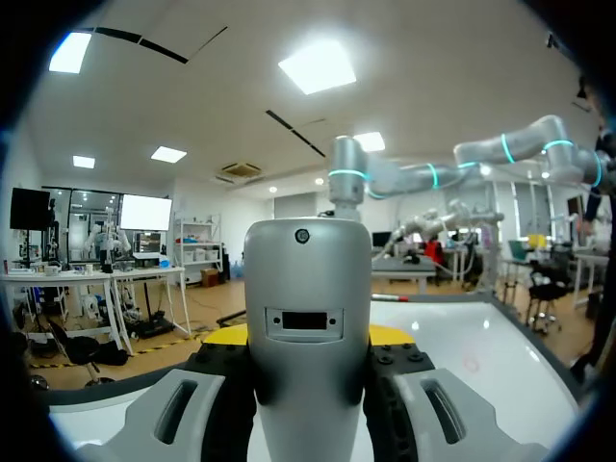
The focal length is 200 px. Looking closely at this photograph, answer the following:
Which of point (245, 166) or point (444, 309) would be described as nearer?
point (444, 309)

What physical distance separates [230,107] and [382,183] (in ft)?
7.892

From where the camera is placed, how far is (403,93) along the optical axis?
70.44 inches

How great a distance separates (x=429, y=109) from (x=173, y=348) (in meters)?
4.002

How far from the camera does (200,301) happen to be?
292.4cm

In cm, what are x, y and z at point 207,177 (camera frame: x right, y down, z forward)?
(-253.6, -146.4, 429.5)

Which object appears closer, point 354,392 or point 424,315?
point 354,392

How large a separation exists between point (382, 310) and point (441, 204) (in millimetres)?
4789

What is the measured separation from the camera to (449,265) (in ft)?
12.476

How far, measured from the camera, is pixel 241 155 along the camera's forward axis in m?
3.428

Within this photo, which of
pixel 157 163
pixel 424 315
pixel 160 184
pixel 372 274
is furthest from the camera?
pixel 160 184

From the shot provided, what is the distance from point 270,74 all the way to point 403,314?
226.3 centimetres

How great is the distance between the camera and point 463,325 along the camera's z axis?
1.208ft

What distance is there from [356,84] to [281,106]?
963 mm

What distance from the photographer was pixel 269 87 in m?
1.756

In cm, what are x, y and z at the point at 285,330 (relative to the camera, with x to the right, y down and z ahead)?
(-1.0, 3.4, 6.9)

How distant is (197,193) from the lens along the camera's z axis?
447.2cm

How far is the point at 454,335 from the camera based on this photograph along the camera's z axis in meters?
0.337

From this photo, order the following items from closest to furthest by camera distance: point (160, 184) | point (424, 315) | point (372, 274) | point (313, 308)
point (313, 308) → point (424, 315) → point (372, 274) → point (160, 184)

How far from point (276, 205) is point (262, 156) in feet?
8.237

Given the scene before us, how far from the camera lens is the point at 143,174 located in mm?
3355

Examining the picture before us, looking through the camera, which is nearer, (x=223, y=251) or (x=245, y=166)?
(x=245, y=166)

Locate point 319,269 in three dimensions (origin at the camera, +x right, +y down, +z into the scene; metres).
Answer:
(0.002, 0.011, 0.070)
